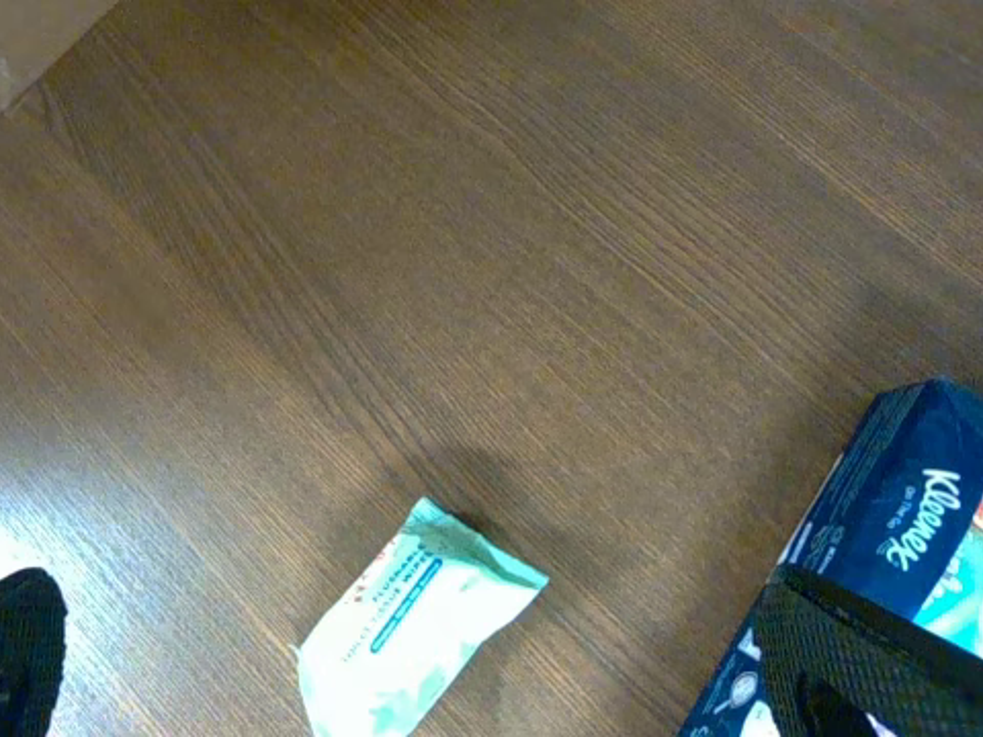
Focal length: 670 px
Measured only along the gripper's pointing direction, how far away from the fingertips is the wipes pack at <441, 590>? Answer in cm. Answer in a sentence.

The axial distance from the jaws to the wipes pack at <441, 590> is 14.6 centimetres.

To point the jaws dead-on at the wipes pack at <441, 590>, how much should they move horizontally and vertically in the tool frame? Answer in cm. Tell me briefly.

Go 0.3 centimetres to the right and 14.0 centimetres down.

